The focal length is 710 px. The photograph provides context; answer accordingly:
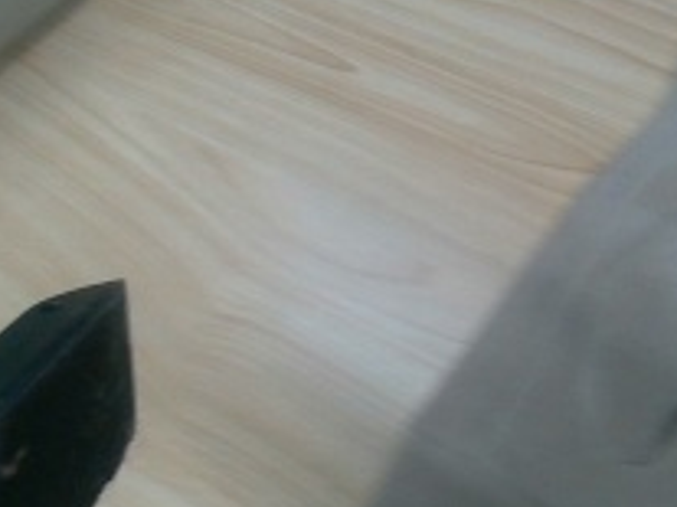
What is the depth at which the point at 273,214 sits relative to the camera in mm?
237

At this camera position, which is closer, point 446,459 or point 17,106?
point 446,459

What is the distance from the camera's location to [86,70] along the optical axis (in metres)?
0.291

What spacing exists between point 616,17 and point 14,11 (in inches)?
9.22

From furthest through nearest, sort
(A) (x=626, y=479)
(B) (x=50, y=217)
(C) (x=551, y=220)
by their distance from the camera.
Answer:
(B) (x=50, y=217), (C) (x=551, y=220), (A) (x=626, y=479)

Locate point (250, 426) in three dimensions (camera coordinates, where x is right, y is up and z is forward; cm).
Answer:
(-2.5, -4.9, 19.7)

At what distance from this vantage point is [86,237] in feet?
0.798

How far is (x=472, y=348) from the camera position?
0.655ft

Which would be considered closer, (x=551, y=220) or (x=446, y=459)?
(x=446, y=459)

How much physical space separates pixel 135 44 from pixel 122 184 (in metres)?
0.074

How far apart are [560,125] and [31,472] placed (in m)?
0.210

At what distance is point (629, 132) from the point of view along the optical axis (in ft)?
0.766

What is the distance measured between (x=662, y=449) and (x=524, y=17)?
167 mm

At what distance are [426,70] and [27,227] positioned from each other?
0.153 meters

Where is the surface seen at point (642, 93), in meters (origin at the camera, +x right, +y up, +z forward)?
(0.103, 0.054, 0.241)

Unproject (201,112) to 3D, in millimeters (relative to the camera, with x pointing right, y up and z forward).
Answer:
(-51, 52, 268)

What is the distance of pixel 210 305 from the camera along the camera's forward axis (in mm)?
221

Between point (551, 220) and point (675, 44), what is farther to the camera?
point (675, 44)

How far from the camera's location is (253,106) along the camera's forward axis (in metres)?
0.265

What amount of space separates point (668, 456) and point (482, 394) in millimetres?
49

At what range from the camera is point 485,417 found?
0.618ft

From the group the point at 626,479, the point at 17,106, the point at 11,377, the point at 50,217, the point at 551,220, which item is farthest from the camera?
the point at 17,106

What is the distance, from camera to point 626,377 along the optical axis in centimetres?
18.5
